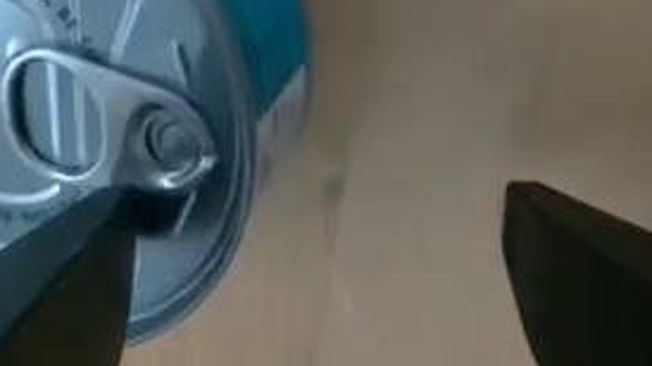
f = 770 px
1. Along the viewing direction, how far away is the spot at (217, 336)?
Around 15.5 cm.
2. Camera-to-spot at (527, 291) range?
Around 10.5 cm.
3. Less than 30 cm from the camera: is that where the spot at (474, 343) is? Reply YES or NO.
YES.
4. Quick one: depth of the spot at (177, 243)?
Around 10.7 cm.
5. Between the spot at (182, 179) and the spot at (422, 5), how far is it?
Around 4.3 cm.
